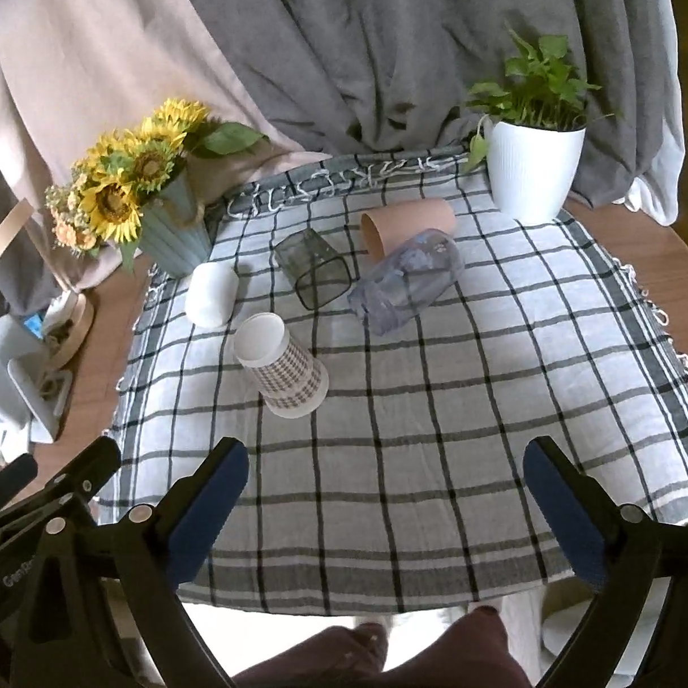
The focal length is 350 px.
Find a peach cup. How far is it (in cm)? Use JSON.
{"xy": [409, 224], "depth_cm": 38.9}
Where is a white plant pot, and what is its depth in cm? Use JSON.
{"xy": [536, 173], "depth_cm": 37.9}
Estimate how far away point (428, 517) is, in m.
0.26
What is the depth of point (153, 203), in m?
0.37
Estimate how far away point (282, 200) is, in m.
0.56
